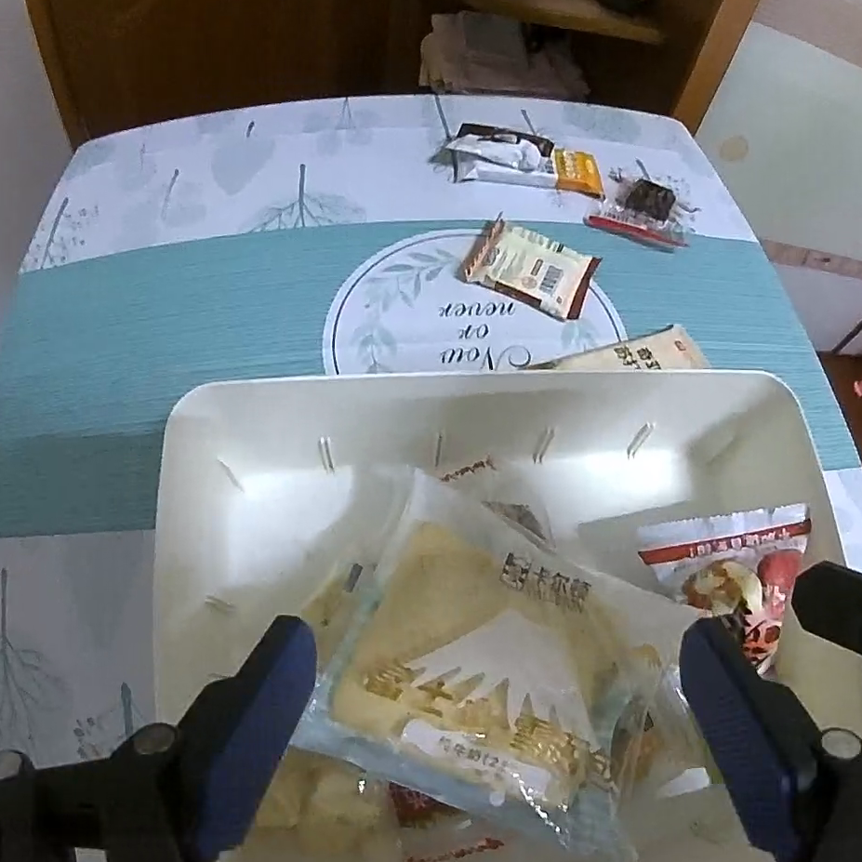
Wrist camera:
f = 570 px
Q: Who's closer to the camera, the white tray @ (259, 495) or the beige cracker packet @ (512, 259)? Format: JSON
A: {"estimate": "white tray"}
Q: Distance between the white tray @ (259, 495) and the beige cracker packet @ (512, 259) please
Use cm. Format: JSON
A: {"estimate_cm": 23.1}
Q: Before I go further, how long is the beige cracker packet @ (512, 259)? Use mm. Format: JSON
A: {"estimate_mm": 87}
